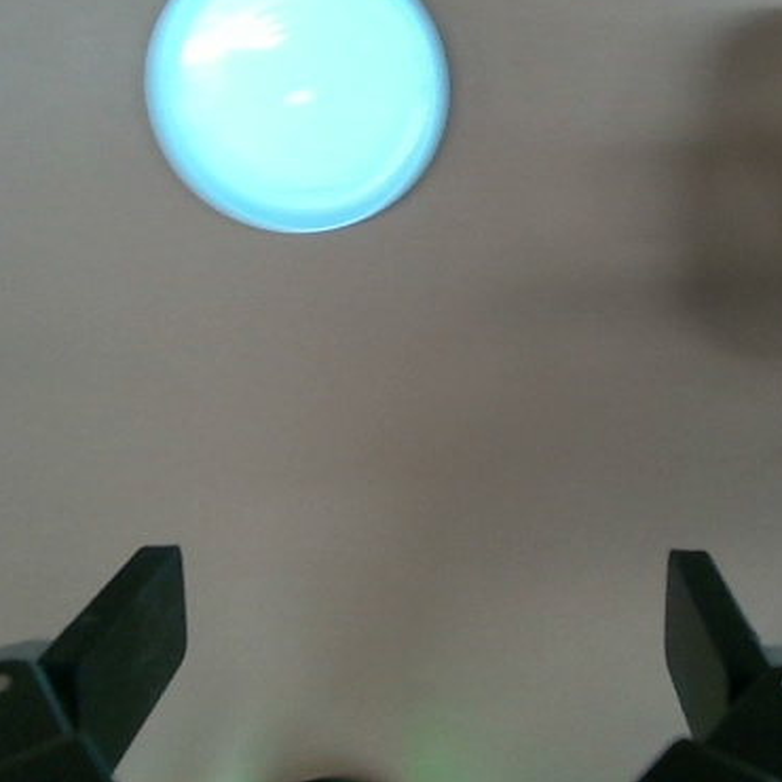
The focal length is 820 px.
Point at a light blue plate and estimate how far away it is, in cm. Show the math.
Location: (296, 85)
Edge pixels: (146, 85), (447, 85)
Size in the image = 447 - 146 = 301 px
Real size ~ 19.1 cm
Depth = focal length * real size / size in the image = 820 * 19.1 / 301 = 52.0 cm
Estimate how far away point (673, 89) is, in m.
0.56
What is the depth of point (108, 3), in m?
0.52
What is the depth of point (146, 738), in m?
0.65
